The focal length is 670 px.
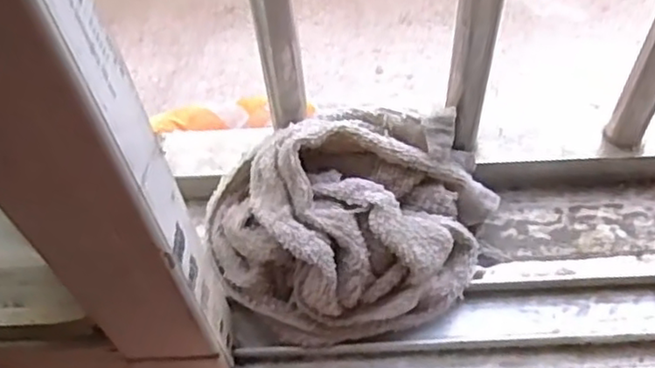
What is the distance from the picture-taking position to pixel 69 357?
1.049 feet

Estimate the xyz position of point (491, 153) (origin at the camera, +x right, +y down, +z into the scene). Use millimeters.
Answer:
(102, -19, 417)

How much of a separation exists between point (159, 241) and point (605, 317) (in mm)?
254

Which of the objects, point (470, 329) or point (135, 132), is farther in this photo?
point (470, 329)

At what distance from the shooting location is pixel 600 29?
1.828 metres

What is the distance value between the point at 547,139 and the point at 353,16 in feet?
5.080

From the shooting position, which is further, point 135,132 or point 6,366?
point 6,366

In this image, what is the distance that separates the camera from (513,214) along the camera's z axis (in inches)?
16.25

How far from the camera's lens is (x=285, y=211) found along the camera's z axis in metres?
0.333

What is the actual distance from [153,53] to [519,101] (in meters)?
0.957

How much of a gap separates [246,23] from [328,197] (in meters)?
1.592

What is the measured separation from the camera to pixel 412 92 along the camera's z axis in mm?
1710

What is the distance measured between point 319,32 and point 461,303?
156.1 cm

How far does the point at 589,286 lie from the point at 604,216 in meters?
0.053

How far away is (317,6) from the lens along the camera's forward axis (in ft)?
6.285

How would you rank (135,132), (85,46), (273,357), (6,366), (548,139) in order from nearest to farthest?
(85,46) → (135,132) → (6,366) → (273,357) → (548,139)

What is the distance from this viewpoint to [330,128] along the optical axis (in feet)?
1.128

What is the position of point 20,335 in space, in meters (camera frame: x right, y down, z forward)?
(-0.140, 0.069, 0.310)

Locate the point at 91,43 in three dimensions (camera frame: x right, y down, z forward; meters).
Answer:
(-0.061, -0.036, 0.175)

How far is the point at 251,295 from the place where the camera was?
1.155 ft

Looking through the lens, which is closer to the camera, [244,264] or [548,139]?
[244,264]

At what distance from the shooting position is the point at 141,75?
1.728 m

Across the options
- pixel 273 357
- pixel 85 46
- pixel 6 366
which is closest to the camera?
pixel 85 46
